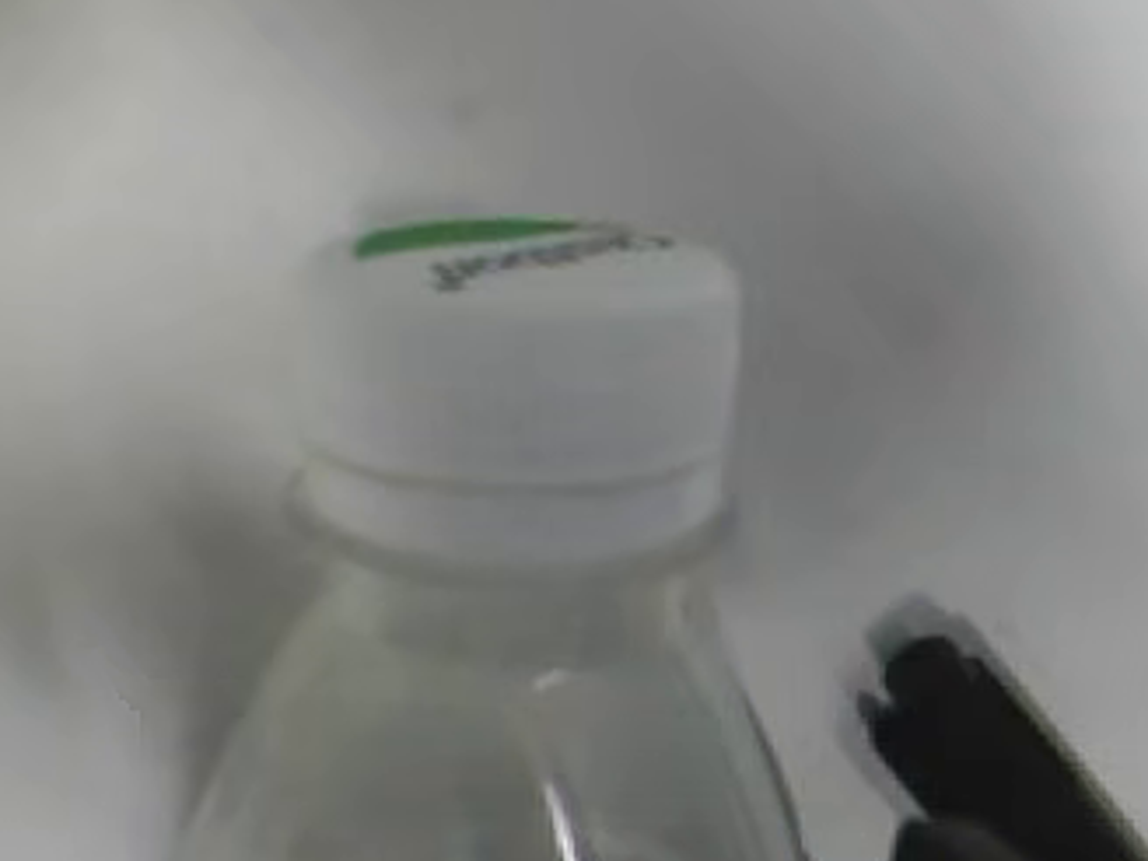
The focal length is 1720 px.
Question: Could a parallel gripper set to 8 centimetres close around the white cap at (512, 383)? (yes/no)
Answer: yes

